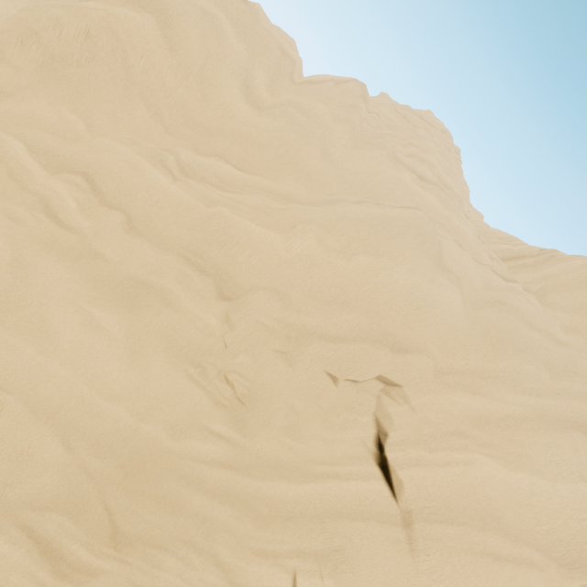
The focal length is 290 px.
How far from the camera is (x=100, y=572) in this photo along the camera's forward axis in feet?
19.6

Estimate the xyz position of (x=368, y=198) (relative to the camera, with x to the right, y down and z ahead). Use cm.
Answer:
(218, -277, 856)

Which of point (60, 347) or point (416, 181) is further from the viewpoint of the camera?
point (416, 181)

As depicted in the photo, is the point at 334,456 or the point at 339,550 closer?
the point at 339,550

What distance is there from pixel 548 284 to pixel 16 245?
1425 cm

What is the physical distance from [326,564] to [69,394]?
629 cm

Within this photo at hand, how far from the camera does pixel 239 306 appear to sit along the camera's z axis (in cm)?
706

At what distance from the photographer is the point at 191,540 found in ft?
21.6

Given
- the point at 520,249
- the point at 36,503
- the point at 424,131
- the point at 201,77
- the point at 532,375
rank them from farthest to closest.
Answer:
the point at 424,131 → the point at 520,249 → the point at 201,77 → the point at 532,375 → the point at 36,503

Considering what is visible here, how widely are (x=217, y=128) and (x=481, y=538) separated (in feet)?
37.3

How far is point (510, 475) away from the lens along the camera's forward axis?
6094 millimetres

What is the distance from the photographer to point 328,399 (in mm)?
7688

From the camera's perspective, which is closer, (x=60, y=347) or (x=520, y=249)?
(x=60, y=347)

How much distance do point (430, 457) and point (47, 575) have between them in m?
7.93

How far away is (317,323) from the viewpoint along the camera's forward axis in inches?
277

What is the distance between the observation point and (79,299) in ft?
20.1

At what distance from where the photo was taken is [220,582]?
655 cm

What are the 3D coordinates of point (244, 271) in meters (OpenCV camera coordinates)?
(-1.24, -0.57, 7.42)

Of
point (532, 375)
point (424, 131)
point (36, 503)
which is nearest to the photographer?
point (36, 503)

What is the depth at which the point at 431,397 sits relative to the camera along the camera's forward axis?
6.94 meters

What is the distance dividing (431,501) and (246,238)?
22.5ft

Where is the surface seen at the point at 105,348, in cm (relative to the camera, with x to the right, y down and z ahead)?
(-394, 116, 616)

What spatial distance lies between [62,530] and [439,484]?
24.6 ft
